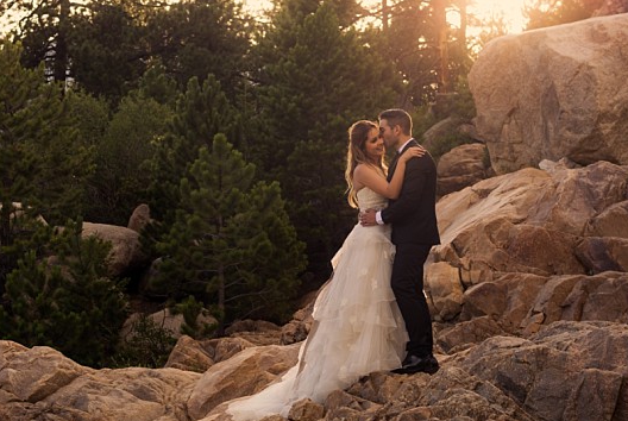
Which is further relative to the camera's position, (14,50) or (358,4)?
(358,4)

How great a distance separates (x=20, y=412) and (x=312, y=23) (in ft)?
66.8

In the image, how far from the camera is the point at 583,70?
18.1 meters

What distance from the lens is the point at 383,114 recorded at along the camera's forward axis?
8.82 m

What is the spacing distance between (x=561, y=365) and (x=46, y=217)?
1929cm

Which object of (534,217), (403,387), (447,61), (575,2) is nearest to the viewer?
(403,387)

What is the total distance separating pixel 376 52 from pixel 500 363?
77.1 ft

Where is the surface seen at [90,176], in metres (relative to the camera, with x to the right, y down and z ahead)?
(-7.66, -1.18, 31.01)

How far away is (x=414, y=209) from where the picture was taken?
339 inches

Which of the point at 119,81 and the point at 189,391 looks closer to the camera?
the point at 189,391

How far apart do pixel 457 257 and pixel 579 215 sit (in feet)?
5.82

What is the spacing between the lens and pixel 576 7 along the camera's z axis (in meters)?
29.4

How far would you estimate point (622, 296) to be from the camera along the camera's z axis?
11.0 meters

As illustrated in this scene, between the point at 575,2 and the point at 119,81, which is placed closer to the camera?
the point at 575,2

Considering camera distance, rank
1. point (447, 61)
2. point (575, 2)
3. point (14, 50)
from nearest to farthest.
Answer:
1. point (14, 50)
2. point (575, 2)
3. point (447, 61)

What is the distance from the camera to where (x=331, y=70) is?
28.0 m

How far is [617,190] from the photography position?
13672 millimetres

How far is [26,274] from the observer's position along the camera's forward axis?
19.6m

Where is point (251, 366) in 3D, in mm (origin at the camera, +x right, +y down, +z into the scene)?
(-723, 1814, 10556)

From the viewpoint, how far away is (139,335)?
799 inches

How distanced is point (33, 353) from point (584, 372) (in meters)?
6.54

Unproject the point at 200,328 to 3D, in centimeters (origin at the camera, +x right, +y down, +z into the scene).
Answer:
(-269, 281, 2154)

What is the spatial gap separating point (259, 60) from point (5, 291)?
20367 millimetres
